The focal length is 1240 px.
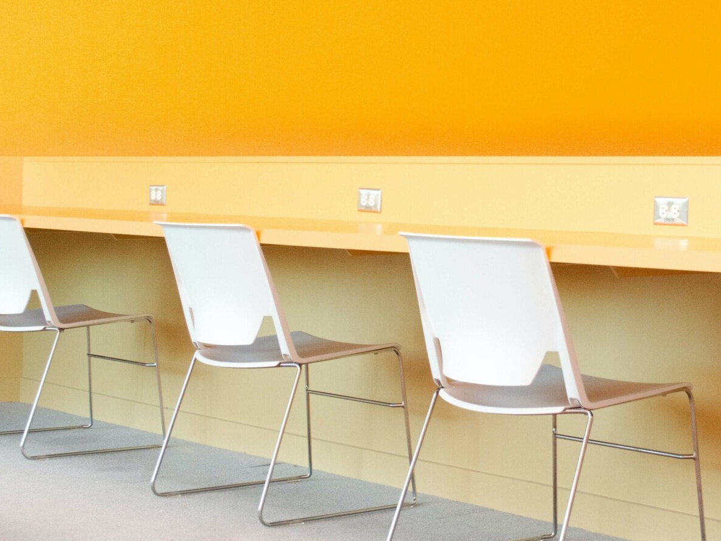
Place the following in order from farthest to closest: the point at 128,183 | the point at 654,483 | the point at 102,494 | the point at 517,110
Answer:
the point at 517,110 > the point at 128,183 > the point at 102,494 > the point at 654,483

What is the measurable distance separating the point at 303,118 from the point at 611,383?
133 inches

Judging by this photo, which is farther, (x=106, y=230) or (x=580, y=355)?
(x=106, y=230)

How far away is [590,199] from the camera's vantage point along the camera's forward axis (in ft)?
9.79

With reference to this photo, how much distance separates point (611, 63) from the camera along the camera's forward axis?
561 cm

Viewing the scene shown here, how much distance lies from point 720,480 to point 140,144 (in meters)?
3.81

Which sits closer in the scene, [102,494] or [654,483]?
[654,483]

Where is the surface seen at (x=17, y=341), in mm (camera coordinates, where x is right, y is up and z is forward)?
(-1279, -264, 4775)

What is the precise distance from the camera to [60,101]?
5.69m

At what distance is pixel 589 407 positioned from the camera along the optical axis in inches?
89.9

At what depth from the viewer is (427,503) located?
10.4 feet

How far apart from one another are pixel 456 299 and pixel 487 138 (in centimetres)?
337

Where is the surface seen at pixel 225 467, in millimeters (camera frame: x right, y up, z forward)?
(-387, -569, 3640)

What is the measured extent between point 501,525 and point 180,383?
4.99ft

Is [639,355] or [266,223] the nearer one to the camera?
[639,355]

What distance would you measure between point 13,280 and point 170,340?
659mm

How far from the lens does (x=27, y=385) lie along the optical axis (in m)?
4.74

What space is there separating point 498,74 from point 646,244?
129 inches

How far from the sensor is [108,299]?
14.5 feet

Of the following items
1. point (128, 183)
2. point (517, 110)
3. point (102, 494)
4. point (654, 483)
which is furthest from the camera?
point (517, 110)

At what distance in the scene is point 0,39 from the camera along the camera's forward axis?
5605 millimetres

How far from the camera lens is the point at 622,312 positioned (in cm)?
284

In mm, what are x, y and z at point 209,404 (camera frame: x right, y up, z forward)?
(-479, -425, 4015)
